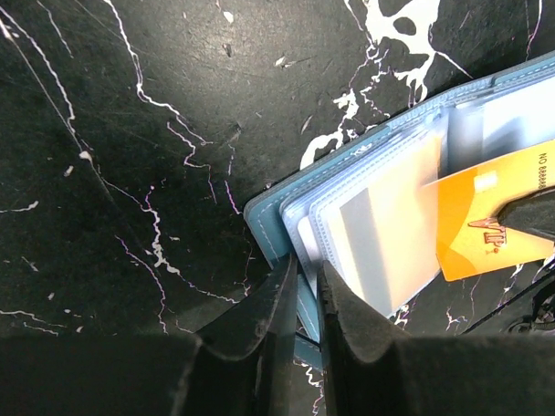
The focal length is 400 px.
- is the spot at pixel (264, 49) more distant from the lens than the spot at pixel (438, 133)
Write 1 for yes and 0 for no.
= 0
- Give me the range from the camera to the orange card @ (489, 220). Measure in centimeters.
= 16.5
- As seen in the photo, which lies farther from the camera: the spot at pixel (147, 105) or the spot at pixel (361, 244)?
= spot at pixel (361, 244)
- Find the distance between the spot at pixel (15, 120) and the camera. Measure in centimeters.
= 8.9
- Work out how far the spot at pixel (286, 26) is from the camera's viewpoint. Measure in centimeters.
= 10.2
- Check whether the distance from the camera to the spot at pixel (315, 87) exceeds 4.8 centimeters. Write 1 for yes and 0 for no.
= 1
